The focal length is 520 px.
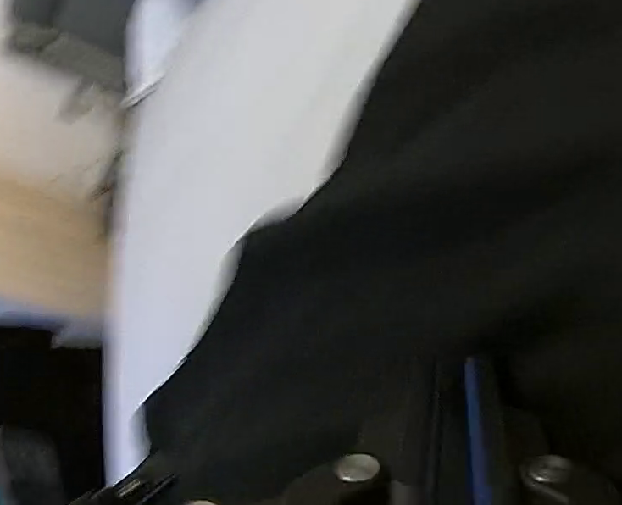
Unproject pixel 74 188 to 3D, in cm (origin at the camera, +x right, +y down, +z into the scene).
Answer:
(-105.7, -25.9, 210.8)

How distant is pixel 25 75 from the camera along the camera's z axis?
179.9 cm

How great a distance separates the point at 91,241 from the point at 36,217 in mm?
271

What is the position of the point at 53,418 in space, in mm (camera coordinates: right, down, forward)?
(-685, 414, 1171)

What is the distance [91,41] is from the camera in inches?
66.48

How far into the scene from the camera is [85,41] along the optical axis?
168.5cm

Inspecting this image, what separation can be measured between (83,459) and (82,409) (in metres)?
0.148

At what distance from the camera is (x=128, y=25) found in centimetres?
167.5

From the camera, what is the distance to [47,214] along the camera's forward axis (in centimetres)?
195.6

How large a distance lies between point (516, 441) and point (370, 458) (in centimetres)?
2.7

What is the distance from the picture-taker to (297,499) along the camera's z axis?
7.6 cm

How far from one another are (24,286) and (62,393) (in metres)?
0.603

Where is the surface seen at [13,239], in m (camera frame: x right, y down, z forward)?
(-1.167, -0.035, 1.768)

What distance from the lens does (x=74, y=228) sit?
1977mm

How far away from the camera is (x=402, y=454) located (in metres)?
0.086

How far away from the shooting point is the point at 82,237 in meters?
1.962
